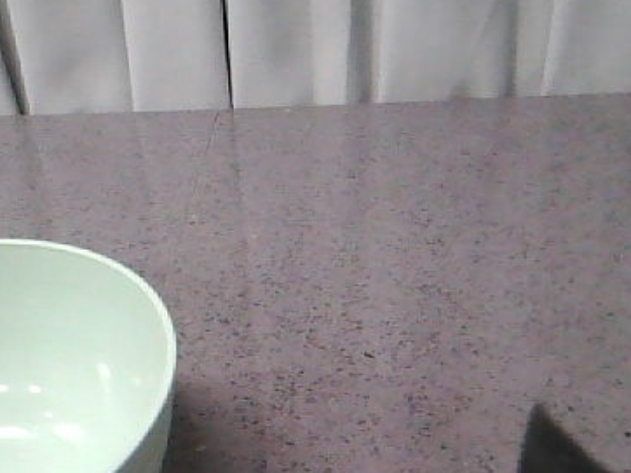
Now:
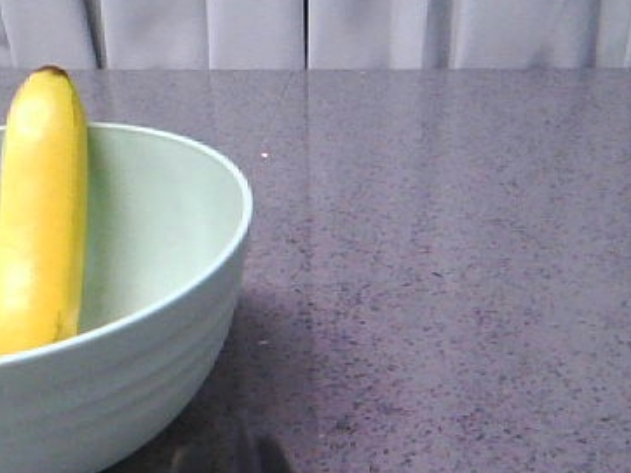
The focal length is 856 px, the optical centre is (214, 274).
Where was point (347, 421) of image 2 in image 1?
out of view
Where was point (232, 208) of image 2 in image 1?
[157, 352]
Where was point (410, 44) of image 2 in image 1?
[334, 76]
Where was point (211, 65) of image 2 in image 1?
[136, 107]
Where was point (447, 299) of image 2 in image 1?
[379, 384]
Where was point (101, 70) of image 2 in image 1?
[24, 117]
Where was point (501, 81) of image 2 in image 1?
[423, 116]
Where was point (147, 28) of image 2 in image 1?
[67, 72]
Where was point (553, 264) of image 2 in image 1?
[480, 336]
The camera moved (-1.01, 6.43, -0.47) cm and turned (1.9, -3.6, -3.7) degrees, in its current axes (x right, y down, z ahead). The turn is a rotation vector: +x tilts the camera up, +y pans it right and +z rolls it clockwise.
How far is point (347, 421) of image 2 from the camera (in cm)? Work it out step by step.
Same point in image 1: out of view, so can't triangulate
Depth by eye ≈ 35.9 cm
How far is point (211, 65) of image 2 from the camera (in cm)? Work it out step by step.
Same point in image 1: (136, 107)
Lens distortion: small
With the camera's turn undone = (136, 107) rotated by (-1.9, 3.6, 3.7) degrees = (200, 134)
Parallax in y = 134 - 65 = 69 px
Pixels from centre = 134 - 274 = -140 px
Depth = (focal length × move down - pixels from centre × move ahead) / parallax = (856 × 6.43 - (-140) × (-0.47)) / 69 = (5504.08 - 65.8) / 69 = 5438.28 / 69 = 78.8 cm
